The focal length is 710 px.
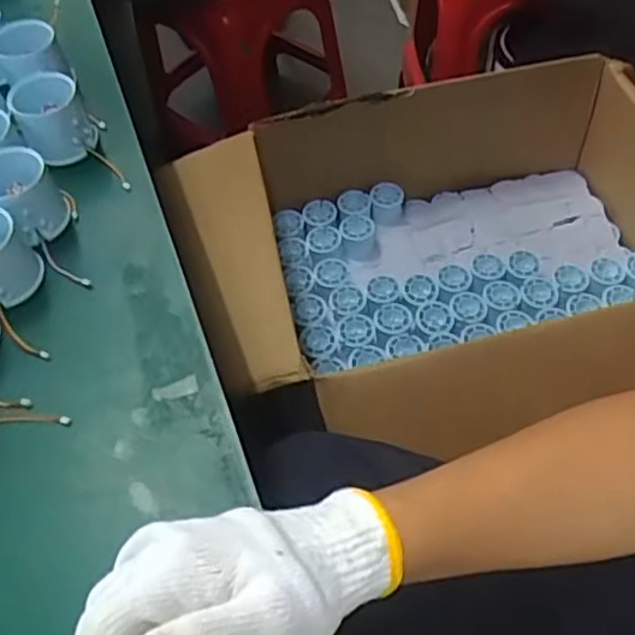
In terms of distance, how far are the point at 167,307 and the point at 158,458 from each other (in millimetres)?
111

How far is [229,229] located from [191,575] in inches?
26.45

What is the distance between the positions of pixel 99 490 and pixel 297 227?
2.539 ft

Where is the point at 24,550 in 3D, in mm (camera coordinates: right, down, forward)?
(-169, 135, 425)

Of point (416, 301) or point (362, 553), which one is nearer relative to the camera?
point (362, 553)

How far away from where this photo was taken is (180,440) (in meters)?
0.446

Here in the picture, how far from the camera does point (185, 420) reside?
45.3cm

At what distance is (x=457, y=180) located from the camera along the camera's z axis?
1343mm

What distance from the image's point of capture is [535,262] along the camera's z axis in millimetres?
1110

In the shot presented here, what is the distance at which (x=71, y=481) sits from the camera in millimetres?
443

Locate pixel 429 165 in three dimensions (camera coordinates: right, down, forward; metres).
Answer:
(0.206, -0.279, 1.276)

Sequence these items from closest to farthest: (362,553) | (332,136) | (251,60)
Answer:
(362,553)
(332,136)
(251,60)

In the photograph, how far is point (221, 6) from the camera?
1289mm

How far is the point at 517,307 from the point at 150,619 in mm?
834

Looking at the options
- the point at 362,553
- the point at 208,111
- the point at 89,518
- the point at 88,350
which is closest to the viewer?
the point at 362,553

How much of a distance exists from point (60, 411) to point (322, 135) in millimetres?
758

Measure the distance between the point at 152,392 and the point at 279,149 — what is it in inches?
29.14

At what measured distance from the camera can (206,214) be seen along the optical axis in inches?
37.98

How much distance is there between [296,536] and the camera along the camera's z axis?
0.344m

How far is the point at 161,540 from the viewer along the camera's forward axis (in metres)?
0.337

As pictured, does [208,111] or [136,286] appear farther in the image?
[208,111]

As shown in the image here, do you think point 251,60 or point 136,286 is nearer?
point 136,286

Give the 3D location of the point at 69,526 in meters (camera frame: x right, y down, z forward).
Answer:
(-0.147, 0.124, 0.433)
